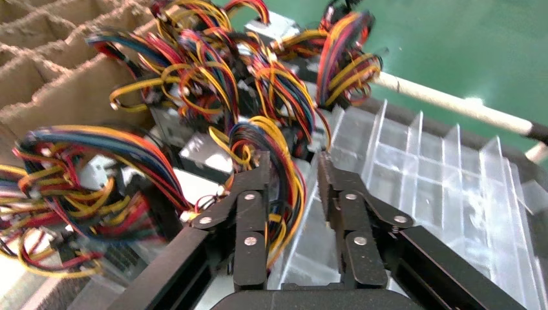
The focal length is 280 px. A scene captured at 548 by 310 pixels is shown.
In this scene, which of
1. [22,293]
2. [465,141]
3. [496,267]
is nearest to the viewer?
[22,293]

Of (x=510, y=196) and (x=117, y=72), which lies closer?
(x=117, y=72)

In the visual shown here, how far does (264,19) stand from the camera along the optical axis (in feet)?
1.689

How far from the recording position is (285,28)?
1.699 ft

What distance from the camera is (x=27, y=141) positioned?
193 millimetres

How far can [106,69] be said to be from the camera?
363mm

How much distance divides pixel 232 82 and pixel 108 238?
185 mm

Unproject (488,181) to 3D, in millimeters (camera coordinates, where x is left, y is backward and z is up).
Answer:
(-415, -546, -47)

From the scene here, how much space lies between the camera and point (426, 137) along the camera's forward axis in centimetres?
60.3

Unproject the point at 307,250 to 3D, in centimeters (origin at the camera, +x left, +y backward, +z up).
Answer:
(-4.7, -41.4, -13.6)

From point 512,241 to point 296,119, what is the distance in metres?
0.454

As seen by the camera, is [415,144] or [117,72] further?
[415,144]

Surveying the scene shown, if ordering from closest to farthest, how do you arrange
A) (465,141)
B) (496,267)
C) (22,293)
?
(22,293)
(496,267)
(465,141)

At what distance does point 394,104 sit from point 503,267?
376mm

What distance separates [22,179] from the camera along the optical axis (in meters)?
0.211

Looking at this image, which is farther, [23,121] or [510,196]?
[510,196]

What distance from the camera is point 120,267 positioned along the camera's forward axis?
304 mm

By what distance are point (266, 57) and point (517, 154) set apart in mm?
642

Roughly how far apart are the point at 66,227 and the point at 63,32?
36.6cm

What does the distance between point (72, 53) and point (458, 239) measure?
2.184 feet

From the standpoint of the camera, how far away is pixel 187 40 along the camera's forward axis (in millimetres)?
295

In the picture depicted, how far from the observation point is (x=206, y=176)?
0.317 meters

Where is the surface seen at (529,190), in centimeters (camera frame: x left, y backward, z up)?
(-50.6, -55.7, -6.5)
